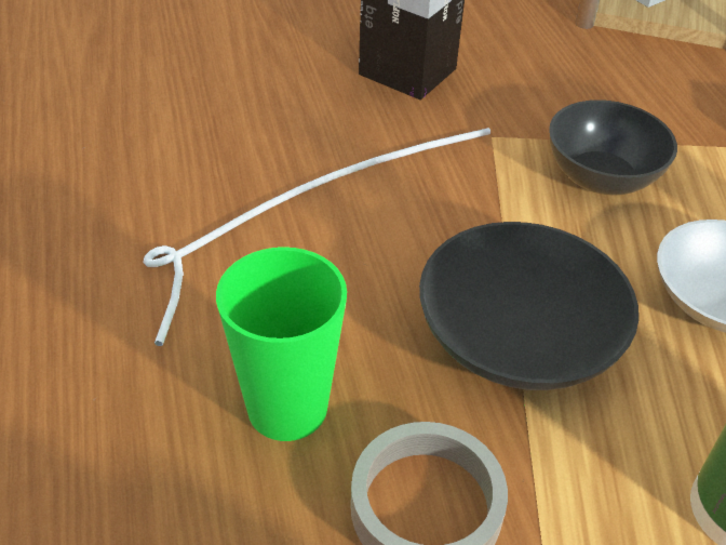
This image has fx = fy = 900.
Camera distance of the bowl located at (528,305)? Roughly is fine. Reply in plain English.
Looks like 0.67 m.
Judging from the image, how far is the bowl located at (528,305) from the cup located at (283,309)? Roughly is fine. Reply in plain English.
Around 0.20 m, point to point.
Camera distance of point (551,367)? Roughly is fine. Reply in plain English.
0.63 m or so.
